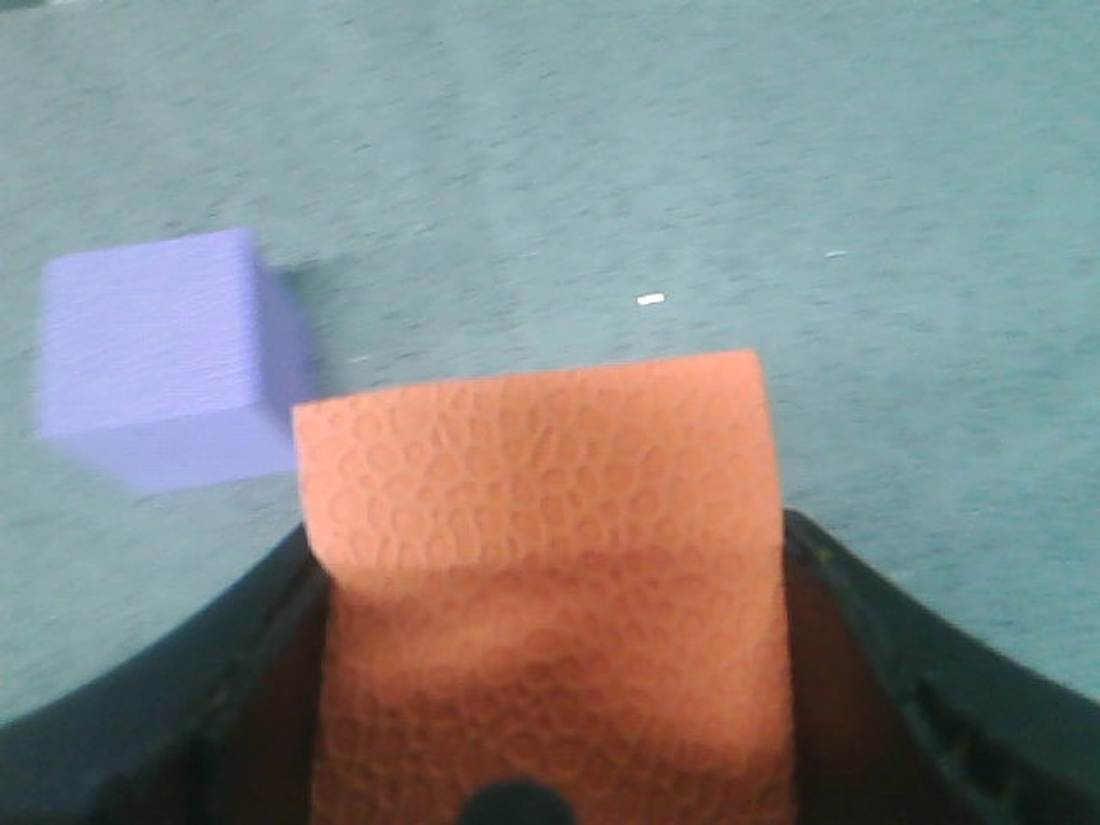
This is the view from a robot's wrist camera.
the held cube at (162,360) width estimate: 8.7 cm
camera proximity the orange cube at (542,585) vs the held cube at (162,360): the orange cube
